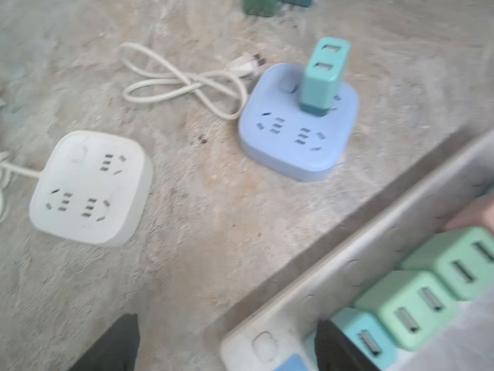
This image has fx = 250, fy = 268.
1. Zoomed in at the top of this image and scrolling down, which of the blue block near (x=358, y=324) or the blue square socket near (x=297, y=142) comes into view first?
the blue square socket
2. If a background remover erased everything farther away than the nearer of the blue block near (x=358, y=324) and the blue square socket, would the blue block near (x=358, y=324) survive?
yes
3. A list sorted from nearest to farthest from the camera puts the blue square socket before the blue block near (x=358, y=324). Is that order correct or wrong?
wrong
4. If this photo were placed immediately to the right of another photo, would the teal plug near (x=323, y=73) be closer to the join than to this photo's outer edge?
no
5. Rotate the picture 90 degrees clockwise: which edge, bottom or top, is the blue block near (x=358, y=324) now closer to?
bottom
